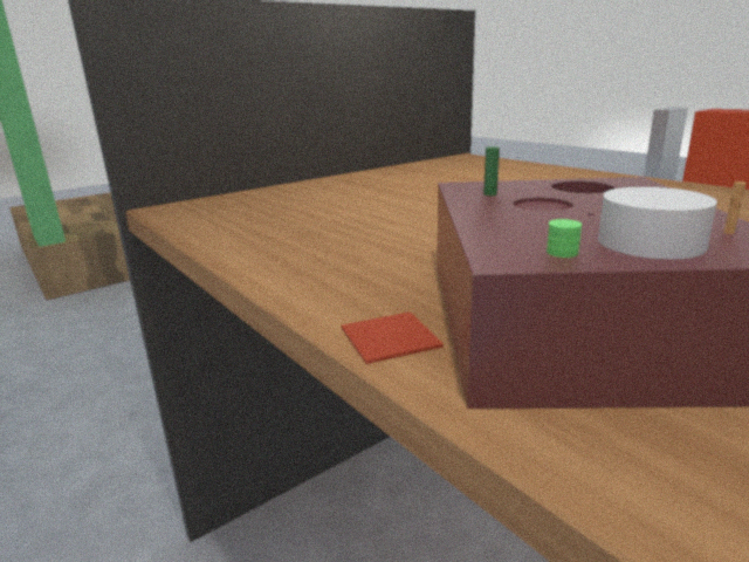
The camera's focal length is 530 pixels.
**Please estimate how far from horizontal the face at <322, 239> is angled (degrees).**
Approximately 0°

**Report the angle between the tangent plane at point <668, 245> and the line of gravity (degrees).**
Approximately 0°

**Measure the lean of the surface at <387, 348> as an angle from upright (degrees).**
Approximately 90°

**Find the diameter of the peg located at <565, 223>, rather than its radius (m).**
Approximately 0.016 meters

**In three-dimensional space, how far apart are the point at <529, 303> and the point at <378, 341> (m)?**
Approximately 0.120 meters

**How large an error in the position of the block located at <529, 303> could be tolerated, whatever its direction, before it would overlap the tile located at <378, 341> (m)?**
Approximately 0.007 meters

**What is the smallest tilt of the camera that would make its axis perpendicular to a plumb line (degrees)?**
Approximately 22°

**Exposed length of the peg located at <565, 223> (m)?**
Approximately 0.015 meters

